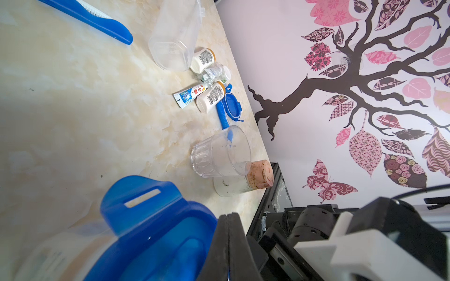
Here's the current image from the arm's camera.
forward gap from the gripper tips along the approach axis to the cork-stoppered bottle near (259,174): 16 cm
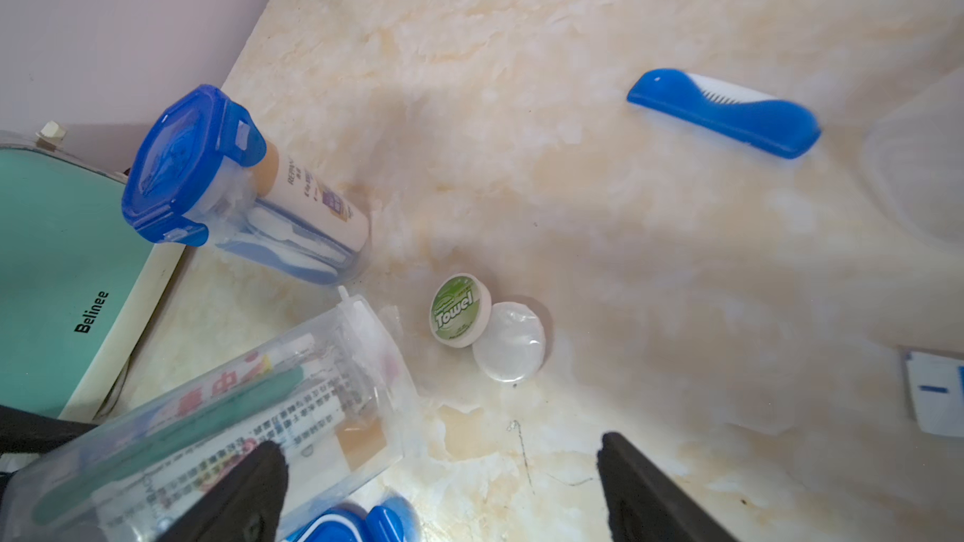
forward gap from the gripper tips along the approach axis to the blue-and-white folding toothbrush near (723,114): 16 cm
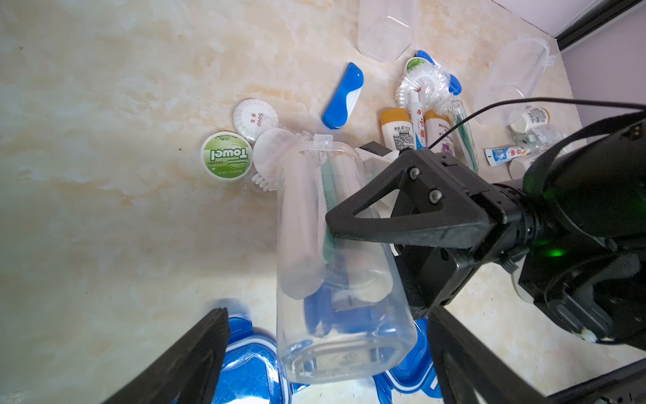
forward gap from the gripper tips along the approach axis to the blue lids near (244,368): 4 cm
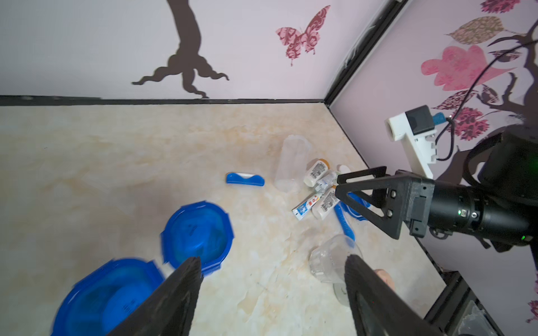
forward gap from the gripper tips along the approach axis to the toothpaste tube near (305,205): 33 cm
